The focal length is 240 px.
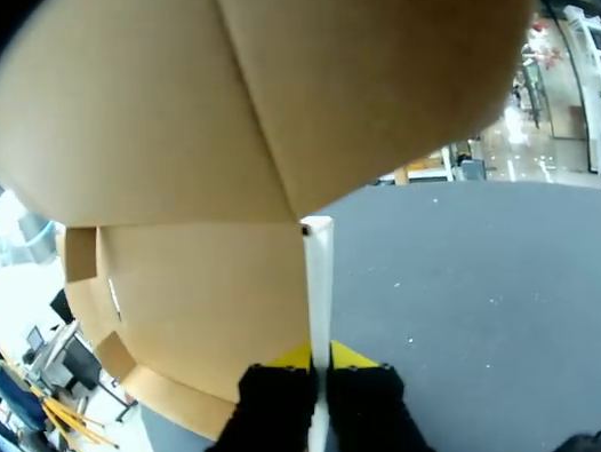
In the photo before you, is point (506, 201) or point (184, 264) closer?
point (184, 264)

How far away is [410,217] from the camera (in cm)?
38.2

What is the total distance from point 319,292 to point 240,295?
61 millimetres

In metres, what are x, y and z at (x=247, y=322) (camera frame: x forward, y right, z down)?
(0.125, -0.031, 0.053)

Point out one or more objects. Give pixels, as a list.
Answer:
- box (224,127)

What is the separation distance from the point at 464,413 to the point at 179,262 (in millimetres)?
217

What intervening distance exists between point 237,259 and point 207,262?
2.1 centimetres

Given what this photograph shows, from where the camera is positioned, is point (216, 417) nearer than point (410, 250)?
Yes

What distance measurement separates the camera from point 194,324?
0.14 meters

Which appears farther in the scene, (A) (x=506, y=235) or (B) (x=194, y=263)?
(A) (x=506, y=235)

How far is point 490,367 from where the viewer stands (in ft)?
0.38

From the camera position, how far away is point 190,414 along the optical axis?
0.12 metres

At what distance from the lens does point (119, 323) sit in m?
0.17

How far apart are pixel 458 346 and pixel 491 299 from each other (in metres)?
0.07

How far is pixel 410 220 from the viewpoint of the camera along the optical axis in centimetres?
37.6

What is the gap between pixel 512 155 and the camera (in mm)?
2214

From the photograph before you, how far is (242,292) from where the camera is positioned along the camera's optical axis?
123 mm

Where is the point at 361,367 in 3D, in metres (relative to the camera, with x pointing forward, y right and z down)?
(0.071, 0.021, 0.049)
